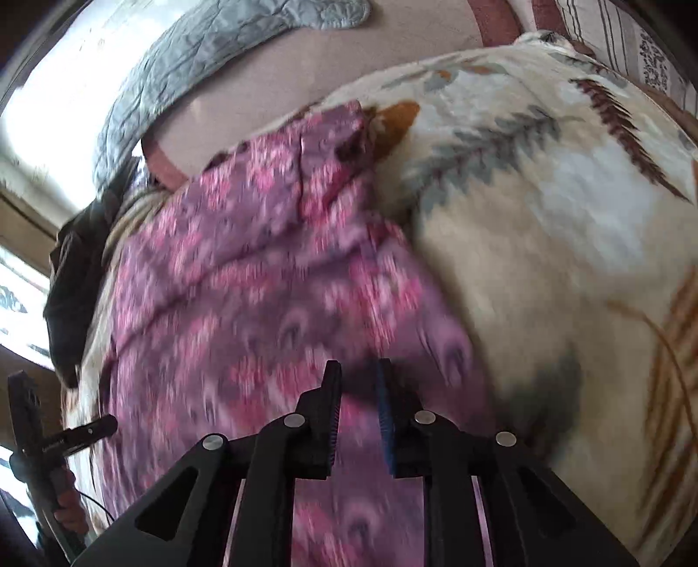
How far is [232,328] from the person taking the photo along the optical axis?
160mm

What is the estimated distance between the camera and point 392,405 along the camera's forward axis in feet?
0.281

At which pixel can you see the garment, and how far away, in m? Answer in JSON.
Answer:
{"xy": [244, 305], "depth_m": 0.168}

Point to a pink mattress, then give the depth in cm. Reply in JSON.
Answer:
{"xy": [332, 74], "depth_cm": 32.0}

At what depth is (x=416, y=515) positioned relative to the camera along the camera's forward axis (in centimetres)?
8.0

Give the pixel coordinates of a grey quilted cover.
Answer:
[210,48]

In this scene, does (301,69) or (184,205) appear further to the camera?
(301,69)

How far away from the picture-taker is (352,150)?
0.576 feet

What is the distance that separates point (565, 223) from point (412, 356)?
110mm

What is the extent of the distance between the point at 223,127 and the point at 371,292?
1.492 feet

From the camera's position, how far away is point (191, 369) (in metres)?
0.162

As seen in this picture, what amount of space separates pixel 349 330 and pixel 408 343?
0.033 m

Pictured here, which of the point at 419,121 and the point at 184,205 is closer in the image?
the point at 419,121

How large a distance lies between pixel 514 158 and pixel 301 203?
15.4 centimetres

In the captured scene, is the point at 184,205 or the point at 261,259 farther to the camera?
the point at 184,205

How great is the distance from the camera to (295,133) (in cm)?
22.8

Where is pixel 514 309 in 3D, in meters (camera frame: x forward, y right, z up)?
(0.100, 0.068, -0.005)

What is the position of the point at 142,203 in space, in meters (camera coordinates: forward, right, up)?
(0.446, -0.482, 0.215)

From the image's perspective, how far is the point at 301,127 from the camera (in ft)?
0.761

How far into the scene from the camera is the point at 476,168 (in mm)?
144
